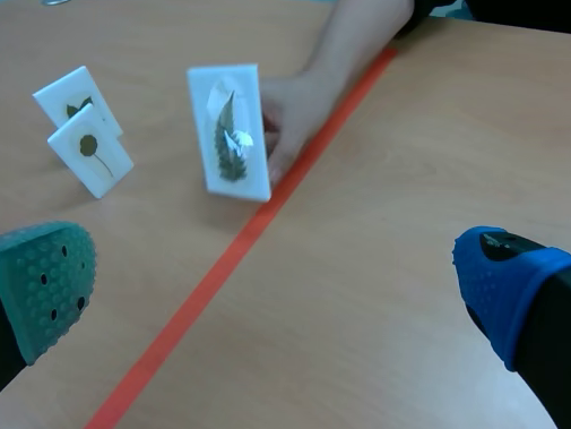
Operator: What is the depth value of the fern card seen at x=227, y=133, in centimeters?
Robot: Approximately 38.6 cm.
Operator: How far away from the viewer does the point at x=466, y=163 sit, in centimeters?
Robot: 43.7 cm from the camera.
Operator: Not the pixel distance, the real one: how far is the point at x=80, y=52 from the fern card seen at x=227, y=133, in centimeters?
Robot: Best guess: 48.4 cm.
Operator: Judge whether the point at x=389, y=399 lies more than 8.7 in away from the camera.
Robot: yes
